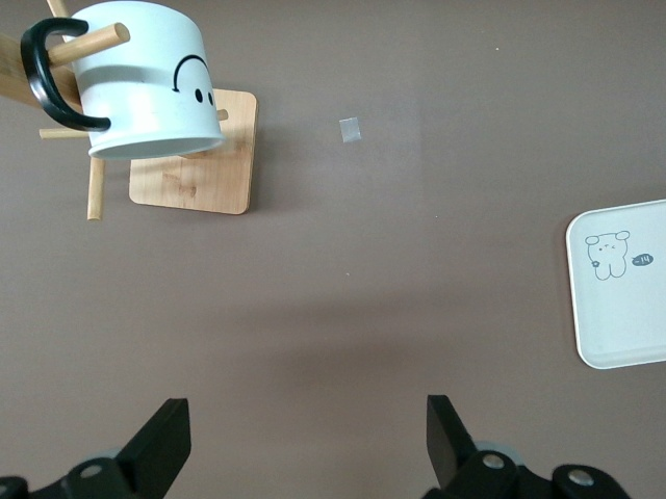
What distance is the cup at (147, 82) from the camera at?
(a) 0.14 m
(b) 0.25 m
(c) 0.04 m
(d) 0.07 m
(b) 0.25 m
Depth estimate for the spot at pixel (331, 425), please.
(a) 0.57 m
(b) 1.16 m
(c) 2.34 m
(d) 0.28 m
(a) 0.57 m
What is the depth value of the spot at pixel (248, 24)?
(a) 0.52 m
(b) 0.74 m
(a) 0.52 m
How far does the camera sit from the spot at pixel (334, 435)?
(a) 1.17 m
(b) 0.57 m
(b) 0.57 m
Can you estimate how far the cup at (147, 82) is from the spot at pixel (248, 24)?
(a) 0.08 m
(b) 0.33 m
(c) 0.16 m
(d) 0.04 m
(b) 0.33 m
Can you tell how far the spot at pixel (358, 256) is from the camera?
(a) 0.55 m
(b) 0.13 m
(c) 0.27 m
(a) 0.55 m
